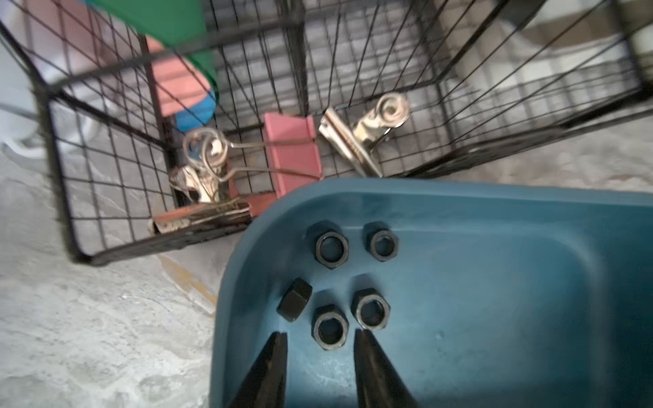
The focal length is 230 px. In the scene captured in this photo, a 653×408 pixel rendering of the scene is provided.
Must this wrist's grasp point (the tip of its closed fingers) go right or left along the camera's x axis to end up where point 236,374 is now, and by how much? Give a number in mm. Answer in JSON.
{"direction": "left", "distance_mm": 34}

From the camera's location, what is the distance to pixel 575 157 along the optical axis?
15.9 centimetres

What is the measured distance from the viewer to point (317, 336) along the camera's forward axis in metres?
0.134

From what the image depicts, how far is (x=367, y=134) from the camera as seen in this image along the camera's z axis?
140 mm

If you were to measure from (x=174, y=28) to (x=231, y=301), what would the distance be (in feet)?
0.344

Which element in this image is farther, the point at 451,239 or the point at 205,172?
the point at 451,239

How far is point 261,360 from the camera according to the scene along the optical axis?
75mm

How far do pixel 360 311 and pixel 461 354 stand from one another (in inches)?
2.84

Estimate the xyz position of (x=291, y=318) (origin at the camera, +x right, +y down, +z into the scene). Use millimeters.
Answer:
(-16, 58, 129)

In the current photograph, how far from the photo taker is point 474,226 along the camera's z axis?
5.85 inches

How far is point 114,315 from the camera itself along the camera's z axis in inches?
5.61

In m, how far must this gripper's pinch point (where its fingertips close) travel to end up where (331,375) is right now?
0.066

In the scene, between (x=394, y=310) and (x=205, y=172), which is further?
(x=394, y=310)

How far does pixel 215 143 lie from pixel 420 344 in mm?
169

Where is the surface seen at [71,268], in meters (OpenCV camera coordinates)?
(-0.155, 0.035, 0.142)

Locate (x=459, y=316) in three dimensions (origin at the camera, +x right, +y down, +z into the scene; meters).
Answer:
(0.090, 0.065, 0.147)

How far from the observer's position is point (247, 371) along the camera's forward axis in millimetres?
107

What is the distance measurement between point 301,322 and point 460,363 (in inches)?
4.15

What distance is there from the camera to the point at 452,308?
5.80 inches

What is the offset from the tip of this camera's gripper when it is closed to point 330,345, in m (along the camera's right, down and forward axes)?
(0.006, 0.025, 0.039)

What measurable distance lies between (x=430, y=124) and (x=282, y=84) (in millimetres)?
102

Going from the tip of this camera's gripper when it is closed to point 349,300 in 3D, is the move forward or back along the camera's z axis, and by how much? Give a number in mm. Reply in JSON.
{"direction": "forward", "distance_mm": 50}

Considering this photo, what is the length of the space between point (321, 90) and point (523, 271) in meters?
0.173

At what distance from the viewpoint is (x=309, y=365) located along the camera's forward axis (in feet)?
0.462
